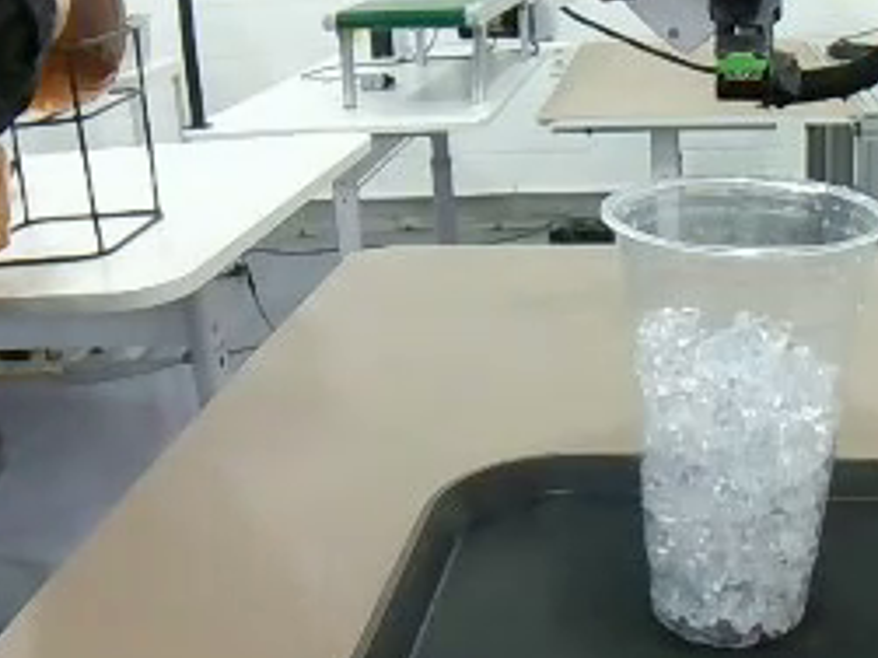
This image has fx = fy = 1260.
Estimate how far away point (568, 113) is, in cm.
228.3
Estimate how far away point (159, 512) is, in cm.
53.3
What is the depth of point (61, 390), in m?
3.292
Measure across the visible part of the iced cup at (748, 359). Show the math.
Physical size: about 15.7 cm
Edge pixels: (748, 183), (748, 645)
Size in the image = 645 - 183 = 462 px
